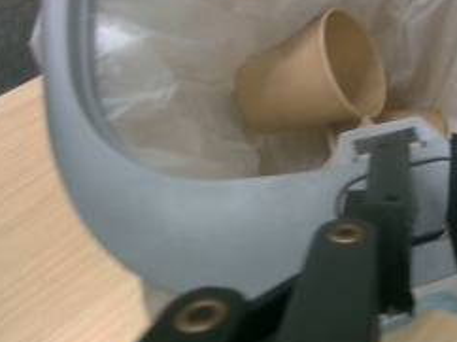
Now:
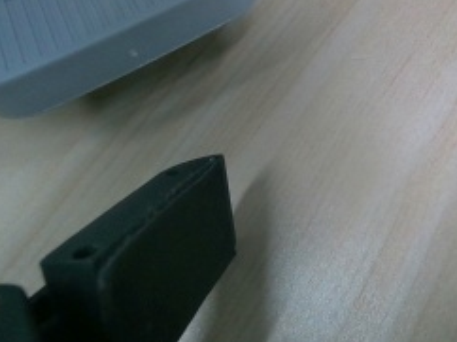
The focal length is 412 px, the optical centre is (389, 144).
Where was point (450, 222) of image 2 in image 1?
out of view
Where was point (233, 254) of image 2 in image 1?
out of view
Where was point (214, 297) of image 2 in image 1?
out of view
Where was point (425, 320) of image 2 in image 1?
out of view
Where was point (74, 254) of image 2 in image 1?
on the gripper
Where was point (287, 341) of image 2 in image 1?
out of view
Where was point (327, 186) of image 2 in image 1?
out of view
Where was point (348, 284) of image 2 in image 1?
out of view
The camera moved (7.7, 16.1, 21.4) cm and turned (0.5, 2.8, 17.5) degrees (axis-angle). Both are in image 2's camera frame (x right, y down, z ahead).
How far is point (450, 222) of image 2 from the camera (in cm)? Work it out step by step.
Match in image 1: out of view, so can't triangulate
Depth ≈ 10.0 cm
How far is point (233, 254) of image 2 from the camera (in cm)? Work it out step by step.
Match in image 1: out of view, so can't triangulate
Depth ≈ 9.4 cm
